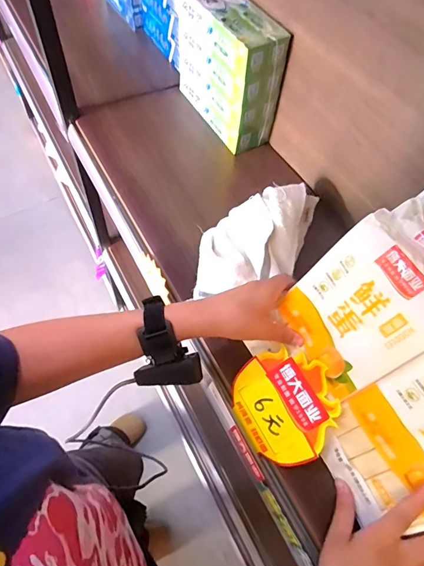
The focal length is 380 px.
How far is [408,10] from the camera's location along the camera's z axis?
1.291 feet

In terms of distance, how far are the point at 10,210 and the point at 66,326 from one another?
1.578 meters

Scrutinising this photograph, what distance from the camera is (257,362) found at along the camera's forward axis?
1.521 feet

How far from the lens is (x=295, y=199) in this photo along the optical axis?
556 millimetres

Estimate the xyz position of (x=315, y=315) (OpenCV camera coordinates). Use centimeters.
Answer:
(11.4, 3.5, 42.4)

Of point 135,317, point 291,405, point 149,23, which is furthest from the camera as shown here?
point 149,23

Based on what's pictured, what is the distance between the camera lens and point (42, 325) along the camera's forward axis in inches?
15.00

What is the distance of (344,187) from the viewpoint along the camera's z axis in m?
0.606

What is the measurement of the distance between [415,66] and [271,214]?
238 mm

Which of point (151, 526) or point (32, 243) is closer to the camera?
point (151, 526)

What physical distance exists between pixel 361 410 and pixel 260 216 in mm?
280

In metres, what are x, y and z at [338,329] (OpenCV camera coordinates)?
(0.130, 0.048, 0.398)

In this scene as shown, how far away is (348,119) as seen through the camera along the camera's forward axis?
0.537 meters

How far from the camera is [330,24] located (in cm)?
47.4

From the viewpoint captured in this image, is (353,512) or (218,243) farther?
(218,243)

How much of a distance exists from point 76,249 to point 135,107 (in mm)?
1226

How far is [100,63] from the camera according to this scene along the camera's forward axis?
815 millimetres

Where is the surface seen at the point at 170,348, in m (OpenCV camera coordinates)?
(-0.044, 0.067, 0.399)

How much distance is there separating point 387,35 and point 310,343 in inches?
14.33

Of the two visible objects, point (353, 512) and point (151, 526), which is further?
point (151, 526)

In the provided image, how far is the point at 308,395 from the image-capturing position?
43.0 cm

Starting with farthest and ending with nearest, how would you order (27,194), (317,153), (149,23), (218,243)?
1. (27,194)
2. (149,23)
3. (317,153)
4. (218,243)

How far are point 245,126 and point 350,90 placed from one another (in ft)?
0.599
